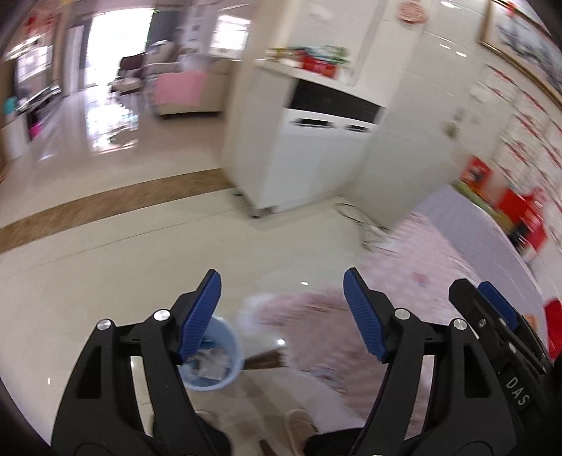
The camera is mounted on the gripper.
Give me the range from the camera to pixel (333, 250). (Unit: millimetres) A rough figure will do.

roughly 1300 mm

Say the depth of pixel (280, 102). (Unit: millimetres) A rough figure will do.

roughly 886 mm

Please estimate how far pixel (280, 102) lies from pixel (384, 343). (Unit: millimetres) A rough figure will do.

roughly 997 mm

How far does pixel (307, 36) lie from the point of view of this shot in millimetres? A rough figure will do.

roughly 940 mm

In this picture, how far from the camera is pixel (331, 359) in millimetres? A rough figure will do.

roughly 252 mm

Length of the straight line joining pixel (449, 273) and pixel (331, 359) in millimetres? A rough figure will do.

roughly 247 mm

